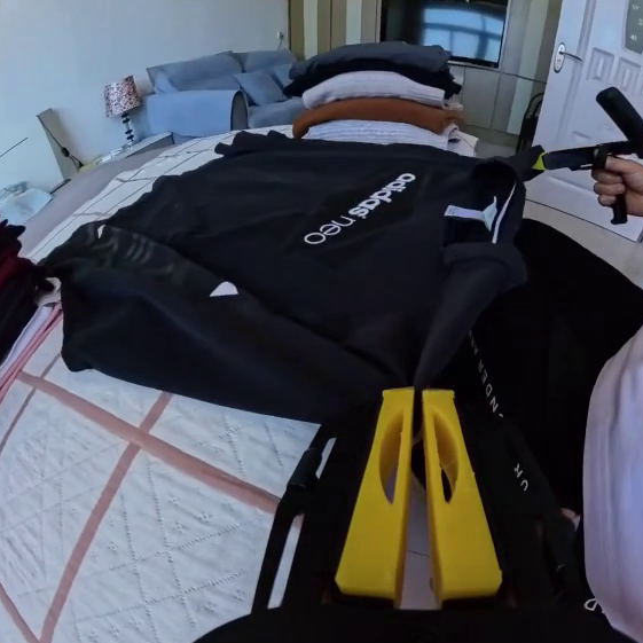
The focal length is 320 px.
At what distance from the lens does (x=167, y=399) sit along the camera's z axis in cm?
24.9

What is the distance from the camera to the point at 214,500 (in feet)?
0.61

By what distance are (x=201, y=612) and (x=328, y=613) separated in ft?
0.56

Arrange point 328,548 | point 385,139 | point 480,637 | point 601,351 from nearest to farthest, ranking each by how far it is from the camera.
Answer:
point 480,637
point 328,548
point 601,351
point 385,139

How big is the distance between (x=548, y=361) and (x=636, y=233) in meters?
2.49

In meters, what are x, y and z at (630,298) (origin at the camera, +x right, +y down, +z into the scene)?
(0.419, -0.061, 0.313)

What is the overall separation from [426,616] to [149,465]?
0.753ft

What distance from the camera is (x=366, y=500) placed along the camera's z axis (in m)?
0.07

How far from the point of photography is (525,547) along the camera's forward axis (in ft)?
0.16

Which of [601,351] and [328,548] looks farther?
[601,351]

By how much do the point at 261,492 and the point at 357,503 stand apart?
0.14 meters

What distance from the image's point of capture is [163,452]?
0.705ft

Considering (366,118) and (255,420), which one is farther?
(366,118)

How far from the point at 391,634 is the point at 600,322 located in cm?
42.2

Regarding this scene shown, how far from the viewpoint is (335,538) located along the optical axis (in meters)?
0.06

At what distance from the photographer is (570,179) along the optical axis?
165.5 centimetres

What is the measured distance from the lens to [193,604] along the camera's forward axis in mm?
141

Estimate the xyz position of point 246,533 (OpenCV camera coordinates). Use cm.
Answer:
(-5.4, 12.6, 17.1)

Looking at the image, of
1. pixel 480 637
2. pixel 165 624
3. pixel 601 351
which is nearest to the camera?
pixel 480 637

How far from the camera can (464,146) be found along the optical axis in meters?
0.70

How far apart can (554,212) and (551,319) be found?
6.997ft

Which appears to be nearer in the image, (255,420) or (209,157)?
(255,420)

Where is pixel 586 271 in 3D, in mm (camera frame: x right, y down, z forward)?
(378, -98, 370)
